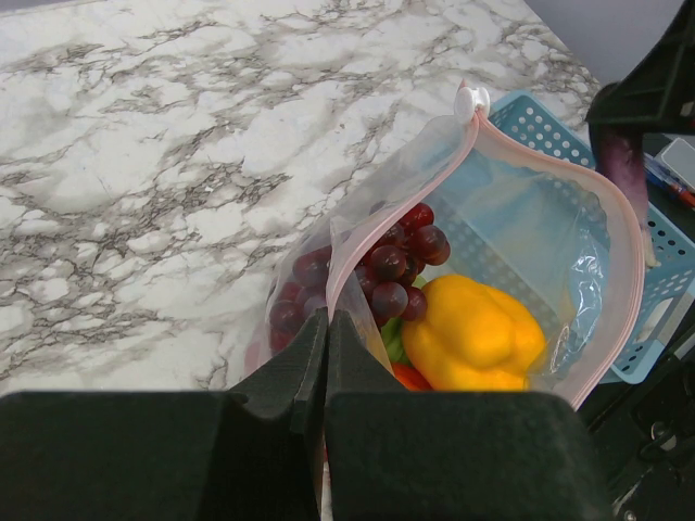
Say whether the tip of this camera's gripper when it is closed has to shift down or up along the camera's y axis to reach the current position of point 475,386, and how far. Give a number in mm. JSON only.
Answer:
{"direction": "down", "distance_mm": 46}

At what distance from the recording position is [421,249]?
0.839 ft

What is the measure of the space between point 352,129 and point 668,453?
509mm

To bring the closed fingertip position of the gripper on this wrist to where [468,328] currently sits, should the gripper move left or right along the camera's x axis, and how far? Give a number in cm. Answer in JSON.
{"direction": "right", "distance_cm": 7.0}

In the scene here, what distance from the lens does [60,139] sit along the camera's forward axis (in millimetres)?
441

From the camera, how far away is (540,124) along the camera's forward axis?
517mm

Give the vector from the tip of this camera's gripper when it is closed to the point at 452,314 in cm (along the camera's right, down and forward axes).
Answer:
(6.4, 0.8, 9.0)

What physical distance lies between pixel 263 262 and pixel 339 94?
10.17 inches

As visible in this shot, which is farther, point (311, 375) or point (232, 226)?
point (232, 226)

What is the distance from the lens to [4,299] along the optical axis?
37.0 centimetres

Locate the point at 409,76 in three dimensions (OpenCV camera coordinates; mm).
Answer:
(83, -267, 597)

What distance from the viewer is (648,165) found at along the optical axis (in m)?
0.579

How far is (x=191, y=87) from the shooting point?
0.505 metres

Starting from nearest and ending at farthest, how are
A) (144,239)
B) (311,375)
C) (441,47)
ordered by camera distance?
(311,375), (144,239), (441,47)

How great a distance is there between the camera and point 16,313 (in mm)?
368

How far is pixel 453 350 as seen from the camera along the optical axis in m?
0.232

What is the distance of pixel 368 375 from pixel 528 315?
0.596ft

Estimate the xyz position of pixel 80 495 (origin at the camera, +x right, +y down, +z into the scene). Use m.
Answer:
(-0.018, 0.016, 0.029)

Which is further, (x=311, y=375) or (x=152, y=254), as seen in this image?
(x=152, y=254)

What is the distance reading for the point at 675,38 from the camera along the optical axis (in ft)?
1.040

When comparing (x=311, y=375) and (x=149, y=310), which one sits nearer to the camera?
(x=311, y=375)

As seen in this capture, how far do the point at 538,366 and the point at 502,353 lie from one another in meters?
0.028

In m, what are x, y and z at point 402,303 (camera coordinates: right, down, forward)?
(0.029, 0.021, 0.238)

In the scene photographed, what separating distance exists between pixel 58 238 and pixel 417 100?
457mm

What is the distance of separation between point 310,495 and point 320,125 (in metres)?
0.503

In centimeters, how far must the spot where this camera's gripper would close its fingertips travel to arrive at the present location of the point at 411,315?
11.4

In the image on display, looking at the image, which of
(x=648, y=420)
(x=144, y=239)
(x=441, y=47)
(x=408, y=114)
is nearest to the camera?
(x=144, y=239)
